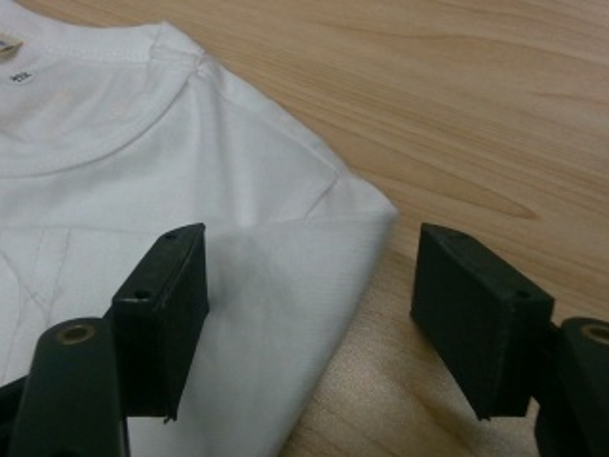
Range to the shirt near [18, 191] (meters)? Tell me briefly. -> The estimated depth of the shirt near [18, 191] from the camera is 0.119 meters.
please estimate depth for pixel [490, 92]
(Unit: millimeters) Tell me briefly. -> Measured from the camera, pixel [490, 92] is 141 millimeters away.
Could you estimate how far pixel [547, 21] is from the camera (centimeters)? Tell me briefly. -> Along the camera's viewing axis, pixel [547, 21] is 15.6 centimeters out.
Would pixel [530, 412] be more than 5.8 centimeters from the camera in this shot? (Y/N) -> Y
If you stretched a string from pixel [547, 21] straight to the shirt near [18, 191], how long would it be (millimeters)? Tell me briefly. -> The distance from pixel [547, 21] to the shirt near [18, 191] is 190 millimeters.
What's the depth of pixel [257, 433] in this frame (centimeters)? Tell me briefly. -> Looking through the camera, pixel [257, 433] is about 9.5 centimeters away.
